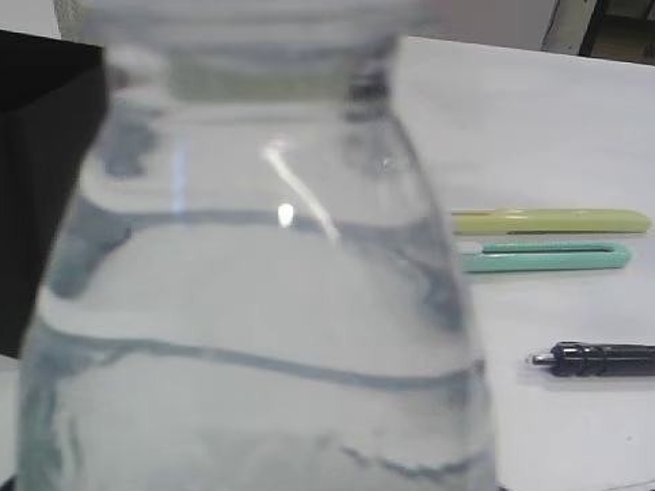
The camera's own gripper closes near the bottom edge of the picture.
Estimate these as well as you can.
**Question:** Which way is the pen at x=570, y=358 from the fingertips, left or right, and how far? A rough figure will do.
**Answer:** 5 in right

**Question:** From the fingertips, how far forward (along the gripper axis) is the pen at x=570, y=358? A rough figure will do.
**Answer:** roughly 5 in

